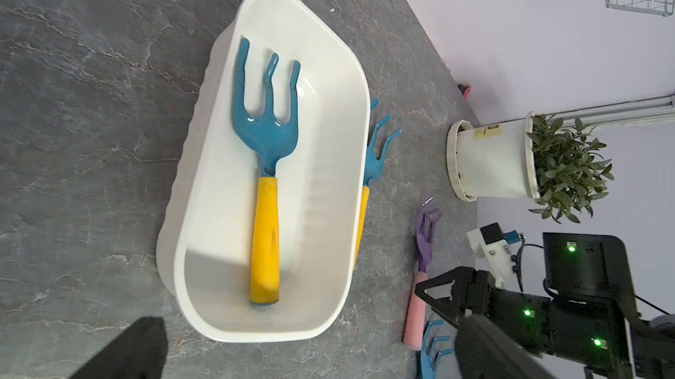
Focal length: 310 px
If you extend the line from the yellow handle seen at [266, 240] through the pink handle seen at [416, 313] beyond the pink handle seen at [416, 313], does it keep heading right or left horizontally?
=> right
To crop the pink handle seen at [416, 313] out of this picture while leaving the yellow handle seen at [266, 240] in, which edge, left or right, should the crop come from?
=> right
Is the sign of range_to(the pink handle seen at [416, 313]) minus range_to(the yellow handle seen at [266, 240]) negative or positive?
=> positive
